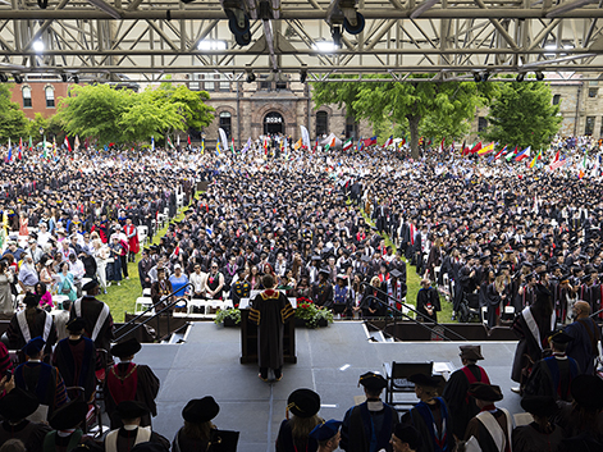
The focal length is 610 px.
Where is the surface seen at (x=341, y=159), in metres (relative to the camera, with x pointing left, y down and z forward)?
(-2.49, -4.18, 38.51)

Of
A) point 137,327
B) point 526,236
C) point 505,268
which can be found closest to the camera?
point 137,327

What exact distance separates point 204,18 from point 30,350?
618 cm

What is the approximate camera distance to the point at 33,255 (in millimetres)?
15089

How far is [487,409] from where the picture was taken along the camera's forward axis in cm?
474

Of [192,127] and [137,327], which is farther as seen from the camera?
[192,127]

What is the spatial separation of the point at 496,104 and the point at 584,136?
20.9 meters

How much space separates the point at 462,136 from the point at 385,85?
398 inches

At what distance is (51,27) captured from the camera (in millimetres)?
13287

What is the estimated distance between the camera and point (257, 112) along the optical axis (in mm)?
63761

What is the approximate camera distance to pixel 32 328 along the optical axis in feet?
23.2

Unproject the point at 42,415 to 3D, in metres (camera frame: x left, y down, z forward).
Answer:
(2.45, 1.79, 5.64)

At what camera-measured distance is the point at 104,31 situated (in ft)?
42.2

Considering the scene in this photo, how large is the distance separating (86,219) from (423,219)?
1184 cm

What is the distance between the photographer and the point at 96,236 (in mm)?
16479

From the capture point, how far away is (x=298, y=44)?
19694 millimetres

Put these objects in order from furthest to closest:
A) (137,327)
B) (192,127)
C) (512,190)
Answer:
(192,127) > (512,190) > (137,327)

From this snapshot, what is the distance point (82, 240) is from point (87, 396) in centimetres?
1108

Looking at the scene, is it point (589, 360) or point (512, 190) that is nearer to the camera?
point (589, 360)

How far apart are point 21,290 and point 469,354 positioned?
10.5 m

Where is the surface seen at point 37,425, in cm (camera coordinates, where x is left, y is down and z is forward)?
(204, 154, 460)

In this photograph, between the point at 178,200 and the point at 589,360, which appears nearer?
the point at 589,360

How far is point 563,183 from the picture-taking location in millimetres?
31687
